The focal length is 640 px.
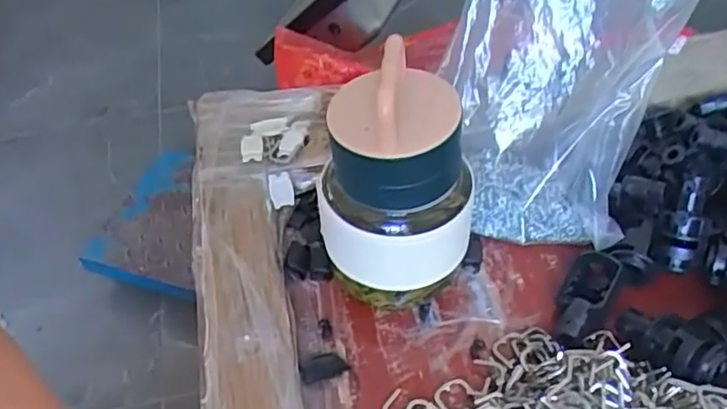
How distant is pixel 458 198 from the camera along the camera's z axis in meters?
0.313

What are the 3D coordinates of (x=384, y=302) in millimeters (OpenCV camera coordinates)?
(11, 51, 338)

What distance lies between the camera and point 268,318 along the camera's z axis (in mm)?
325

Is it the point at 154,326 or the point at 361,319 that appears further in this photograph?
the point at 154,326

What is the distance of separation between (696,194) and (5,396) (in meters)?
0.330

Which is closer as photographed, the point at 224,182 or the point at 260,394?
the point at 260,394

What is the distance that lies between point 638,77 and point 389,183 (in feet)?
0.548

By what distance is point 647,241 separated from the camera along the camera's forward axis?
34.5 centimetres

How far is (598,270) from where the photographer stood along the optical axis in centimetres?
35.0

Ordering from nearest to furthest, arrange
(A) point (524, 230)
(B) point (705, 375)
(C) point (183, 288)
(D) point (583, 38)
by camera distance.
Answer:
(B) point (705, 375) < (D) point (583, 38) < (A) point (524, 230) < (C) point (183, 288)

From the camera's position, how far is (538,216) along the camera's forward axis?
0.374m

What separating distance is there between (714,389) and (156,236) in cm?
111.4

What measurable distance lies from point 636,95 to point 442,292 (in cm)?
15.3

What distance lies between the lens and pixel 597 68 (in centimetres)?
34.8

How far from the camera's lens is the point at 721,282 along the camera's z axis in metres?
0.344

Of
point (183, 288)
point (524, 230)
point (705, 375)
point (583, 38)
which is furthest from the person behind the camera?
point (183, 288)

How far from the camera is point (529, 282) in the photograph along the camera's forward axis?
1.182 ft

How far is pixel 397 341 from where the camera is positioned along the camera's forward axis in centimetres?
33.5

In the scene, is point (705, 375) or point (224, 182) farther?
point (224, 182)

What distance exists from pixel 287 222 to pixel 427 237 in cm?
11.3

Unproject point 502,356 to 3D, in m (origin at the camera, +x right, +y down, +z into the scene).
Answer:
(0.071, 0.077, 0.327)

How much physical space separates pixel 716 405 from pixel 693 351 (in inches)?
0.95

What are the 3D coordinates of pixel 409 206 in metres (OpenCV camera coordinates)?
(0.021, 0.001, 0.294)
